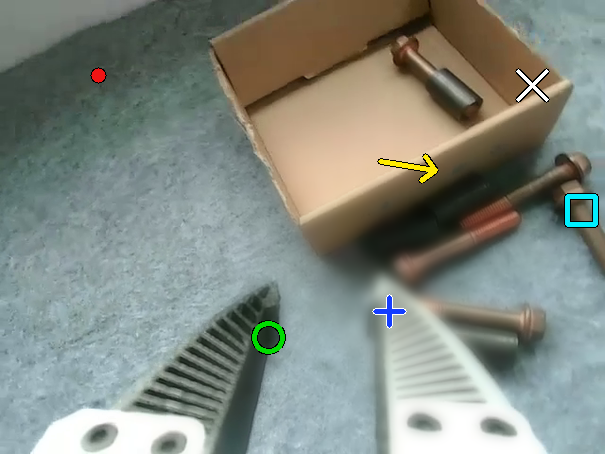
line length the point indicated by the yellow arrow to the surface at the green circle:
0.14 m
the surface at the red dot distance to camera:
0.38 m
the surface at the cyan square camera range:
0.22 m
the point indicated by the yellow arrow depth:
0.22 m
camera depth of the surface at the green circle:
0.12 m
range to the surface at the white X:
0.23 m
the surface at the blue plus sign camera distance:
0.11 m
